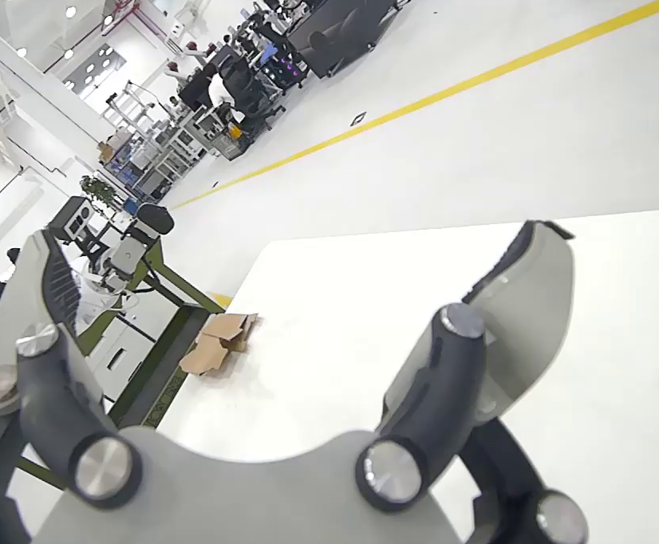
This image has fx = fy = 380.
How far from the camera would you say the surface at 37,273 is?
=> around 0.086 meters
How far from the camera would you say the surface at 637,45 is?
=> around 1.336 meters
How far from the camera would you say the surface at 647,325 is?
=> around 0.333 meters
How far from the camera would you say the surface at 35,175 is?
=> around 4.232 meters
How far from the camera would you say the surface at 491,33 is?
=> around 1.983 meters
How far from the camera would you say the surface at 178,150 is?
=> around 3.959 meters
